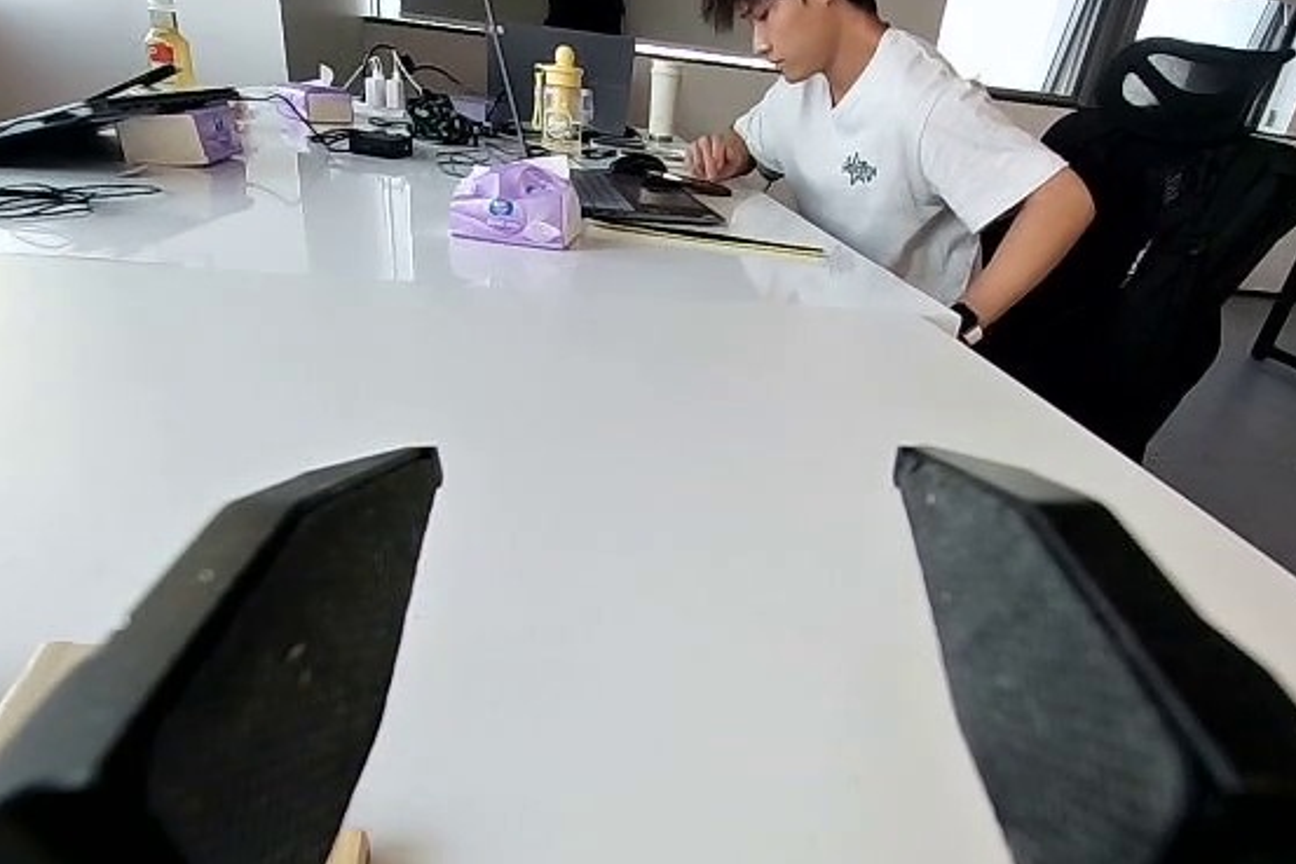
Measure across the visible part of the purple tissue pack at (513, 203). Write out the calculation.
True size ≈ 12.4 cm
Edge pixels: (451, 203), (577, 203)
Apparent size = 577 − 451 = 126 px
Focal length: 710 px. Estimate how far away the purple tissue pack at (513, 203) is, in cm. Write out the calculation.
Distance = focal length × true size ÷ apparent size = 710 × 12.4 ÷ 126 = 69.9 cm
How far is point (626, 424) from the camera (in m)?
0.379
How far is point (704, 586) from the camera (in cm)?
27.0
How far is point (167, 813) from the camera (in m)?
0.052
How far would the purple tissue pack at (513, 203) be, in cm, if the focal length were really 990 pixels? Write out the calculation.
Distance = focal length × true size ÷ apparent size = 990 × 12.4 ÷ 126 = 97.4 cm
